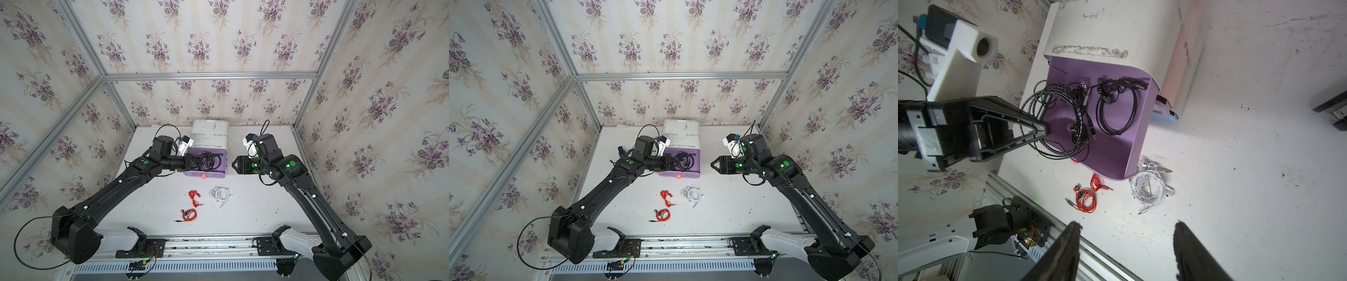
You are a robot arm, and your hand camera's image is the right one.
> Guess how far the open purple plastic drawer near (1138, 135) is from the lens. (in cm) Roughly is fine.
20 cm.
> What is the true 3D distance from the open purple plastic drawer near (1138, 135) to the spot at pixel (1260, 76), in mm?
292 mm.
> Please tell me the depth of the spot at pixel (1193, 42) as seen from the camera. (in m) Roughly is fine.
0.28 m.
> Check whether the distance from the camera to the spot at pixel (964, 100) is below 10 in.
Yes.
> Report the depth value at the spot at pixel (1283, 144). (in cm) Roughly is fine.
28 cm.
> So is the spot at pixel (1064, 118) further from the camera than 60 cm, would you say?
No.
